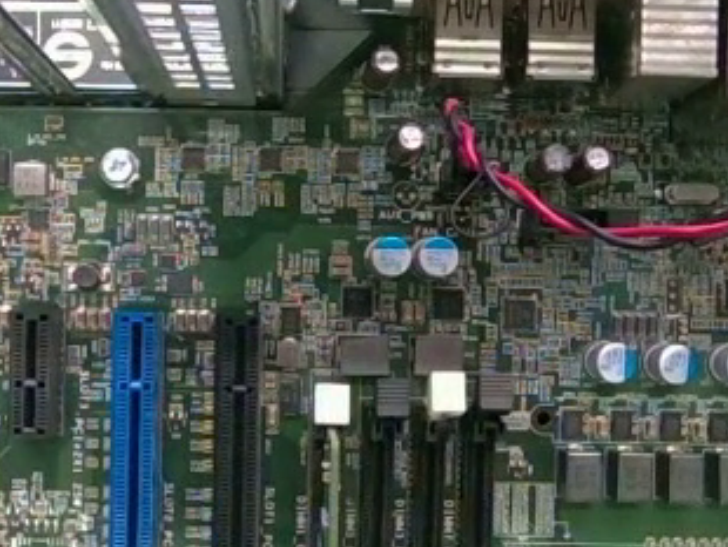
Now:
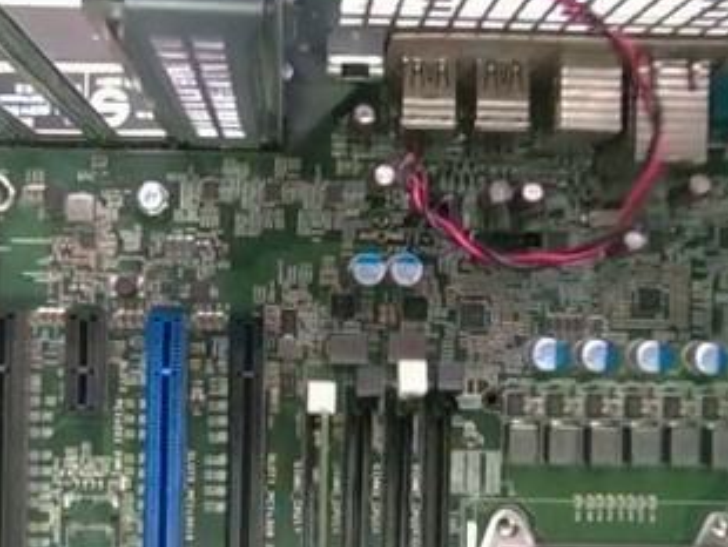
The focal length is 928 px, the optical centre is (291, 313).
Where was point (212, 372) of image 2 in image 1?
[195, 384]
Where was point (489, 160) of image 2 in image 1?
[540, 121]
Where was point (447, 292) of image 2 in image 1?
[488, 285]
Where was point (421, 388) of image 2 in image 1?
[458, 406]
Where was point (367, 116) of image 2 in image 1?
[389, 62]
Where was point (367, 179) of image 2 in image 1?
[388, 144]
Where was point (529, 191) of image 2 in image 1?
[593, 157]
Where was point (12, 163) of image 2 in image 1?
out of view
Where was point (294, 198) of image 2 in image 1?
[297, 167]
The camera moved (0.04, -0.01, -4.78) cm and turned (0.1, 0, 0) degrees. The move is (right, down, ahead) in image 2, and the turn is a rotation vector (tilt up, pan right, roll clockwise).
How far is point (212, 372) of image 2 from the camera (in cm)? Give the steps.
Same point in image 1: (195, 384)
Lens distortion: small
Without the rotation = (195, 384) rotated by (-0.1, 0, 0) degrees = (195, 386)
Parallax in x = 195 - 212 = -17 px
Pixels from centre = 195 - 291 = -96 px
Depth = (focal length × move right - pixels from centre × move ahead) / parallax = (928 × 0.04 - (-96) × (-4.78)) / (-17) = (37.12 - 458.88) / (-17) = -421.76 / (-17) = 24.8 cm
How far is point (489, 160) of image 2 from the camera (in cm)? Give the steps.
Same point in image 1: (540, 121)
Lens distortion: small
Without the rotation = (540, 121) rotated by (-0.1, 0, 0) degrees = (540, 123)
Parallax in x = 540 - 489 = 51 px
Pixels from centre = 540 - 291 = 249 px
Depth = (focal length × move right - pixels from centre × move ahead) / parallax = (928 × 0.04 - 249 × (-4.78)) / 51 = (37.12 - (-1190.22)) / 51 = 1227.34 / 51 = 24.1 cm
